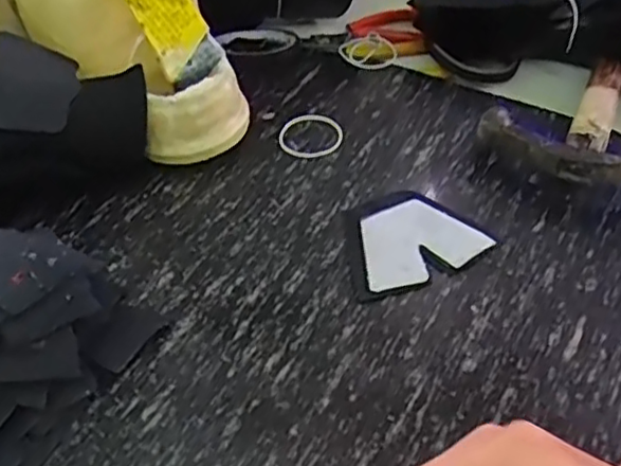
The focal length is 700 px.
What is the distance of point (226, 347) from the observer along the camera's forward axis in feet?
1.230

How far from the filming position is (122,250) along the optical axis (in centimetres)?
42.3

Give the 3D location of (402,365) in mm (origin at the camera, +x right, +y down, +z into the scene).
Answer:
(48, 70, 367)

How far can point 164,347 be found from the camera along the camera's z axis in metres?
0.374

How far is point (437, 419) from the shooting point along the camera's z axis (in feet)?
1.136

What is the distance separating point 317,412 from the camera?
349mm

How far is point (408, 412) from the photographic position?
1.142ft

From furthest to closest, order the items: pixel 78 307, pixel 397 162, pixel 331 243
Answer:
pixel 397 162 → pixel 331 243 → pixel 78 307

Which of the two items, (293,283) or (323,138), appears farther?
(323,138)

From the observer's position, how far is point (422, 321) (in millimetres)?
387

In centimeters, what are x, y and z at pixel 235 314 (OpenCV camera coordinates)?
(-4.2, 4.5, 39.0)

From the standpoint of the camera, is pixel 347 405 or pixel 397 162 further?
pixel 397 162

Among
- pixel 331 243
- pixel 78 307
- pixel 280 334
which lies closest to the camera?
pixel 78 307

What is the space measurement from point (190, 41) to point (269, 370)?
228 mm

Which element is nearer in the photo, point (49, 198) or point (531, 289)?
point (531, 289)

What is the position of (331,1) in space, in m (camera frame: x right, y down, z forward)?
(0.018, -0.197, 0.594)

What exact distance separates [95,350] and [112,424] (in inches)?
1.66

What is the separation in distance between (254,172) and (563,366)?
0.749 ft

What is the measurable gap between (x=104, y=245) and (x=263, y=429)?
0.160 metres

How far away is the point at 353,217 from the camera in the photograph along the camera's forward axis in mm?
441

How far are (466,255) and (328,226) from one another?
0.280 feet

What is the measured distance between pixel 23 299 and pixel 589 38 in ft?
1.435

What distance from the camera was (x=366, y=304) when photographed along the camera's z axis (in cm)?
39.5
